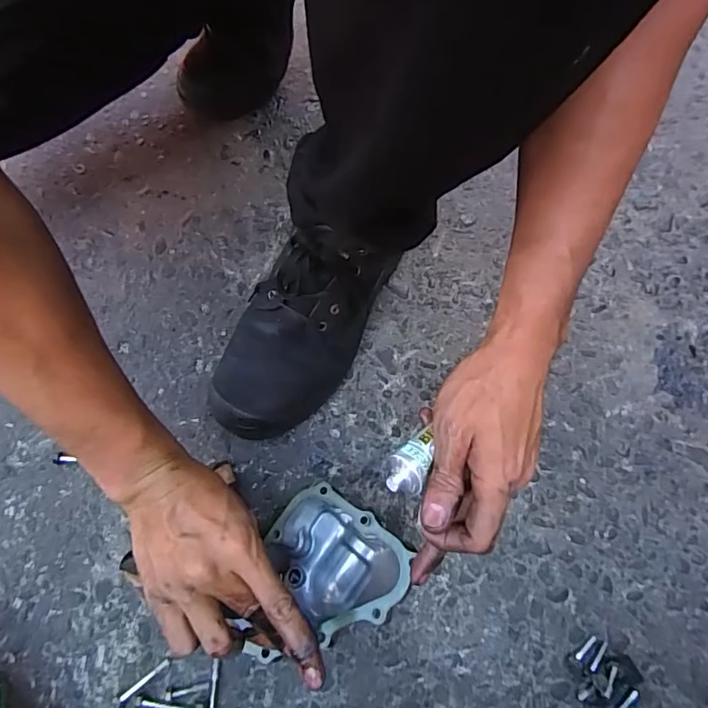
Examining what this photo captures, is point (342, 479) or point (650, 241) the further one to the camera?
point (650, 241)

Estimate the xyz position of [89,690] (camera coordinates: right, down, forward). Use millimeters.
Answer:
(-222, 279, 421)

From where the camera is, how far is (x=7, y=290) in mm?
263

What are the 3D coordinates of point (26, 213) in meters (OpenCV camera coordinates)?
(-0.195, -0.084, 0.279)

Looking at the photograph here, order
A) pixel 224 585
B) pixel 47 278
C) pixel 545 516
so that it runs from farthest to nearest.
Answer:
pixel 545 516, pixel 224 585, pixel 47 278

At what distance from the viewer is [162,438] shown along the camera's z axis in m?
0.348

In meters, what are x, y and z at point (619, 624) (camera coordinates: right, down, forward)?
(0.221, 0.228, 0.468)

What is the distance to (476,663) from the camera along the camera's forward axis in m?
0.452

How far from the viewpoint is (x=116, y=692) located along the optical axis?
16.59 inches

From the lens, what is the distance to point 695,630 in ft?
1.547

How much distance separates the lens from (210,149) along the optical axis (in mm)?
585

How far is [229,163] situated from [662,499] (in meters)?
0.565

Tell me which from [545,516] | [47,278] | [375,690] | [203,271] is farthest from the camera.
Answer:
[203,271]

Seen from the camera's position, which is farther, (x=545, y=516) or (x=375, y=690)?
(x=545, y=516)

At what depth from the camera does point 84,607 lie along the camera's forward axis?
0.439 metres

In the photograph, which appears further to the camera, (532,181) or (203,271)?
(203,271)

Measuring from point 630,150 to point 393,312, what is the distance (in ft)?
0.888

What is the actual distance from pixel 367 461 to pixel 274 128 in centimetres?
40.7

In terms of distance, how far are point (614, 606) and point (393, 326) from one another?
312 mm

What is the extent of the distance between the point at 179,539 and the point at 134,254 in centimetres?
34.3

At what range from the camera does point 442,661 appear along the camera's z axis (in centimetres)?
45.1

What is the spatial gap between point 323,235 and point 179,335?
208 millimetres

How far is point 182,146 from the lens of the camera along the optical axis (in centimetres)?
58.3
